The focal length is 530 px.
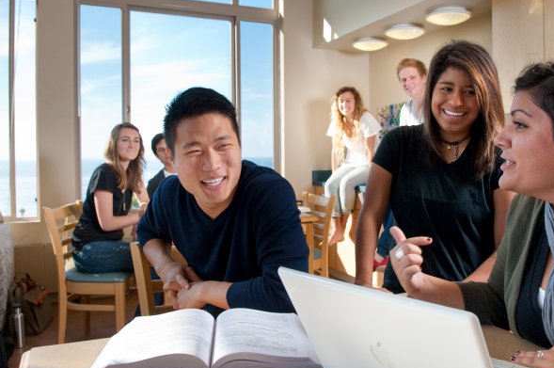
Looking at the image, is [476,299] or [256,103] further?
[256,103]

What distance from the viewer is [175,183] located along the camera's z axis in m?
1.62

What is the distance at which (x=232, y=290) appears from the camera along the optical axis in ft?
4.31

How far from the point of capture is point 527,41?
3315mm

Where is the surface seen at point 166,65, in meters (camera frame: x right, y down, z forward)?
(-1.09, -1.17, 5.30)

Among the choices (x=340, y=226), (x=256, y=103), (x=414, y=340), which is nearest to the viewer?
(x=414, y=340)

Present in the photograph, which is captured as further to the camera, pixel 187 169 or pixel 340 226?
pixel 340 226

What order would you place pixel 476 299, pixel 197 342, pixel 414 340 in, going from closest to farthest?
pixel 414 340 → pixel 197 342 → pixel 476 299

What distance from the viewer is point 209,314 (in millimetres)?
1132

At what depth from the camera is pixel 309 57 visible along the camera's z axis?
5.64 m

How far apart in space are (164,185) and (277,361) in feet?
2.90

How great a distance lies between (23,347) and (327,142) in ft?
11.3

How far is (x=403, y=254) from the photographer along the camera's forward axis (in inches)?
43.6

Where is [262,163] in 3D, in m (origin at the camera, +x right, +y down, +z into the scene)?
(-0.15, -0.23, 5.81)

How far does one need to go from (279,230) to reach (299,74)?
4.43 meters

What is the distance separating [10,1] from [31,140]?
4.04 ft

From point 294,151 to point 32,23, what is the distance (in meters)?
2.72

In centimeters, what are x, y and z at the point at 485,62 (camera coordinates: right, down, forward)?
(59, -34, 146)

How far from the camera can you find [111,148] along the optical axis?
372 cm

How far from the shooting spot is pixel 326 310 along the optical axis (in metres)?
0.77

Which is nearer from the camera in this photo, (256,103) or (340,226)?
(340,226)

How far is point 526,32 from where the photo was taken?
10.9 ft

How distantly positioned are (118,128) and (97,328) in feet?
4.56
